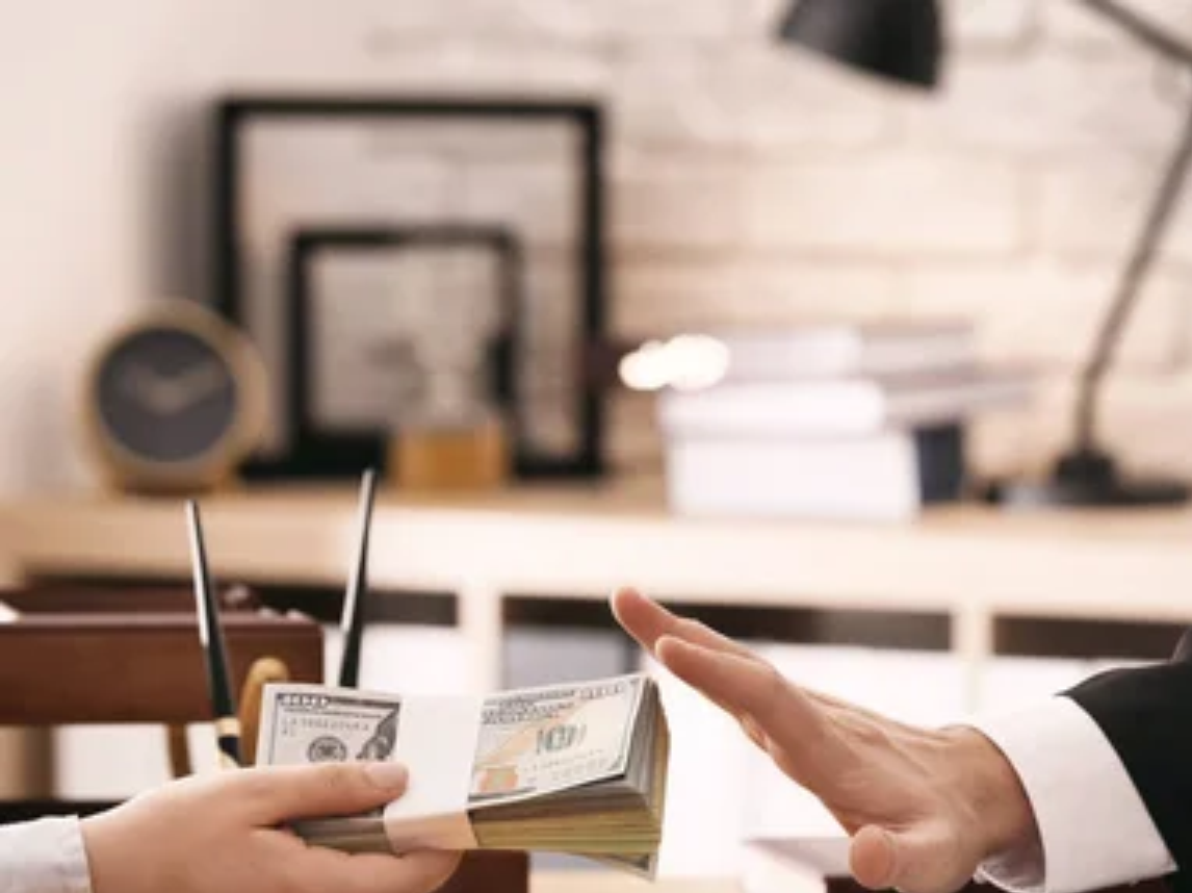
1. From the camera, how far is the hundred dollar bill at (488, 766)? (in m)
1.84 meters
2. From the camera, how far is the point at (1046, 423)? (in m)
3.77 meters
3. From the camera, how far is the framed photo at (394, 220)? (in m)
3.81 meters
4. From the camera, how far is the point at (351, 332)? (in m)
3.80 meters
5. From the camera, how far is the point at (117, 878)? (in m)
1.87 meters
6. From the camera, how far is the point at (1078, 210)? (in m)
3.75 meters
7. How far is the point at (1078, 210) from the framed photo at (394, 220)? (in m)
0.54 meters
